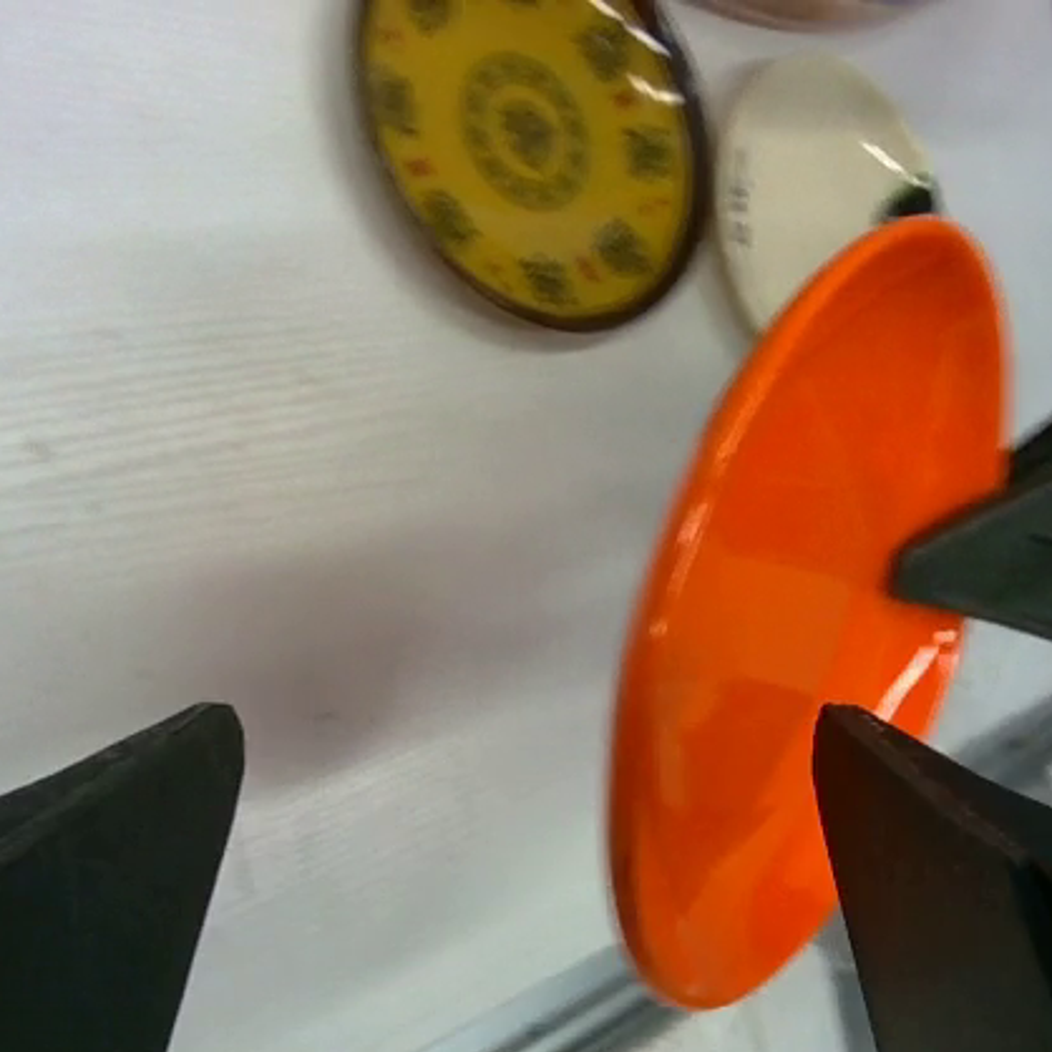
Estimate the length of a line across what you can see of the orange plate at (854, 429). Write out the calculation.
Physical size ≈ 14.6 cm
Opposite edges: (664, 996), (946, 222)
Apparent size = √((946 − 664)² + (996 − 222)²) = 824 px
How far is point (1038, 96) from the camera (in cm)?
56.5
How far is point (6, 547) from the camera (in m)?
0.252
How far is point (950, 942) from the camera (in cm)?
9.9
